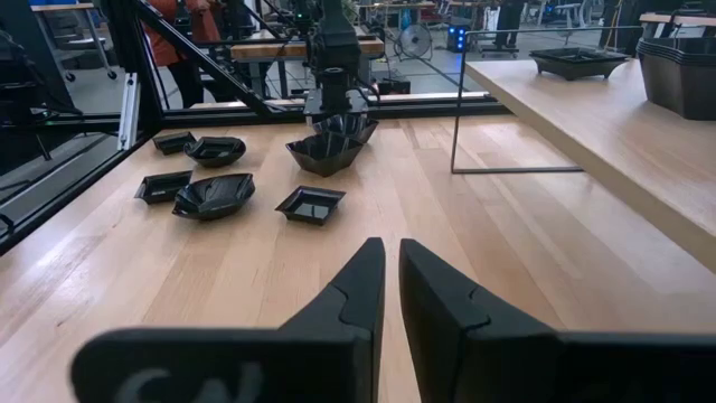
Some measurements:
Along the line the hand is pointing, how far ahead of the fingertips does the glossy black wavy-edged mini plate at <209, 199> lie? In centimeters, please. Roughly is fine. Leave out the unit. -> 30
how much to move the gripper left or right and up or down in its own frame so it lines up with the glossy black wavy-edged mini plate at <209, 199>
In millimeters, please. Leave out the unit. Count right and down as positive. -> (-183, 89)
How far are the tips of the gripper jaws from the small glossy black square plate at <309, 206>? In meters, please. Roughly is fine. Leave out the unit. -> 0.33
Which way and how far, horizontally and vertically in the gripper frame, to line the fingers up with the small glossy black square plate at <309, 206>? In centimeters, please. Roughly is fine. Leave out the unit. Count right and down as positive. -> (-7, 10)
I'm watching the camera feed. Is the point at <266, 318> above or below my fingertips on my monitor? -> below
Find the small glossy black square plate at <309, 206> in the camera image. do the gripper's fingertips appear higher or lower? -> lower
